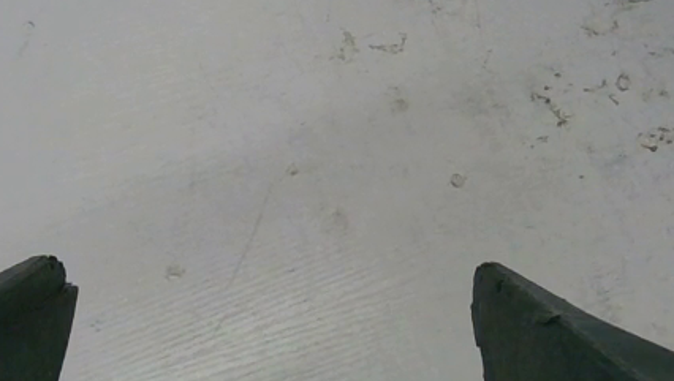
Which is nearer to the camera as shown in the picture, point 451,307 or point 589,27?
point 451,307

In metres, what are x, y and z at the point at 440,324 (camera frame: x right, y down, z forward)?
(0.045, 0.059, 0.303)

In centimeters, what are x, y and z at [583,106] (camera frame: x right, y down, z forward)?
(11.9, -4.1, 34.1)

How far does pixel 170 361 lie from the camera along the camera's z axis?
0.957ft

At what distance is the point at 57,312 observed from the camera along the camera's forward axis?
137mm

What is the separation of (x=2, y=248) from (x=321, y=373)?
6.15 inches

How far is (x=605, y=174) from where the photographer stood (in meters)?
0.329

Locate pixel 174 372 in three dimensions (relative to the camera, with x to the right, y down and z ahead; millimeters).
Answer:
(-70, 79, 290)

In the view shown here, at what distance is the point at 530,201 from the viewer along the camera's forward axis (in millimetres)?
323

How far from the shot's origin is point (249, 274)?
0.306 meters

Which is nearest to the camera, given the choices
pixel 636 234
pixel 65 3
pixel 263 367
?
pixel 263 367

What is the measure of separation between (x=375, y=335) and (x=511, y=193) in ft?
0.303

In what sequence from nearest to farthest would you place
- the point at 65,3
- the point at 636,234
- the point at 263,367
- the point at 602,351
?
the point at 602,351 → the point at 263,367 → the point at 636,234 → the point at 65,3

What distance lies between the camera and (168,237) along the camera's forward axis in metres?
0.310

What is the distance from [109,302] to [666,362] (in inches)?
9.96

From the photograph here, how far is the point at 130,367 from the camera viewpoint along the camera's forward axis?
0.951ft

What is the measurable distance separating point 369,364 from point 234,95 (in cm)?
14.3

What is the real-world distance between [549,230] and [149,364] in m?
0.189

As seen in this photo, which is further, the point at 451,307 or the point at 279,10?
the point at 279,10

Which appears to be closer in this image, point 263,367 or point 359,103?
point 263,367

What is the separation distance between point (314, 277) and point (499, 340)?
18.1 centimetres

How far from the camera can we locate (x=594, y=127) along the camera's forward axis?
1.106 feet

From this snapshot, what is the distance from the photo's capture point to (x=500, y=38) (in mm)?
351
